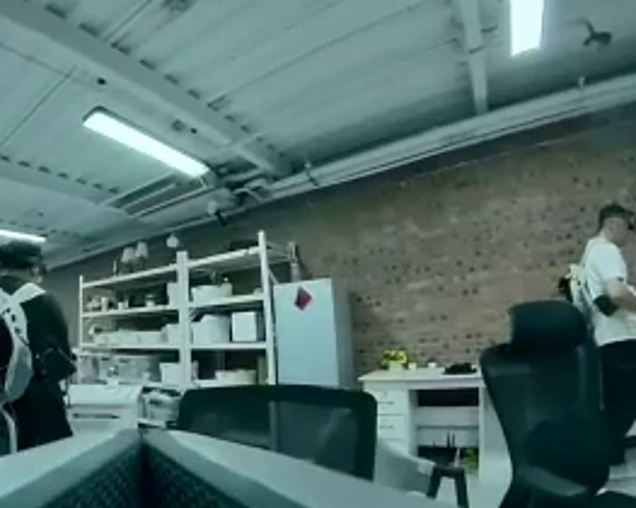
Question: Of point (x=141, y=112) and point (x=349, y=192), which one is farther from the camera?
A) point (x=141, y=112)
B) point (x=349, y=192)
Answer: B)

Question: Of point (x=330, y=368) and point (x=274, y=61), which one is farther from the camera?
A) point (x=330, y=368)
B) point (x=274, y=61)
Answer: A)

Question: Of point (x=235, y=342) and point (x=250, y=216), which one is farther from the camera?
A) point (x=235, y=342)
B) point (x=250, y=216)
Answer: B)

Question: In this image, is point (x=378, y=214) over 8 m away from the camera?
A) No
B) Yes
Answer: A)

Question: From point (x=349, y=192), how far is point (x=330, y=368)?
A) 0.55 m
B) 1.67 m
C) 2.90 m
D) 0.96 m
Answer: B)

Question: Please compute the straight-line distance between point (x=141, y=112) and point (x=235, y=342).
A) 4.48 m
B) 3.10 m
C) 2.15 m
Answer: C)

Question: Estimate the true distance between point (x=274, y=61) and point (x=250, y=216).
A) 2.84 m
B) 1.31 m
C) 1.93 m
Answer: C)

